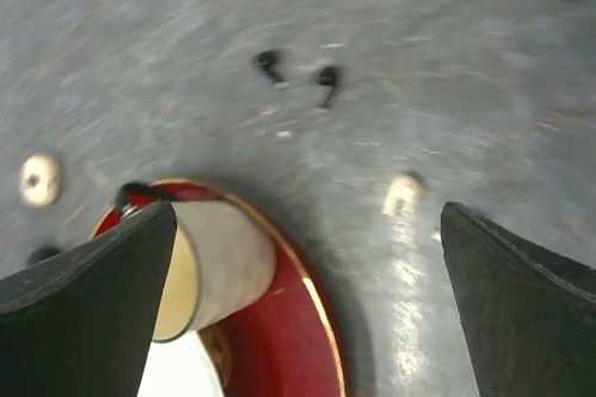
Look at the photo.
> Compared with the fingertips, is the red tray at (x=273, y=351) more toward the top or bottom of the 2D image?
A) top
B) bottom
B
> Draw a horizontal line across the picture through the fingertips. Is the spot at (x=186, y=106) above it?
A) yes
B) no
A
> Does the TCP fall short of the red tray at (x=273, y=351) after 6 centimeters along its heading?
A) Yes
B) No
B
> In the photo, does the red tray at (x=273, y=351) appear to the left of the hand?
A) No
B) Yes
B
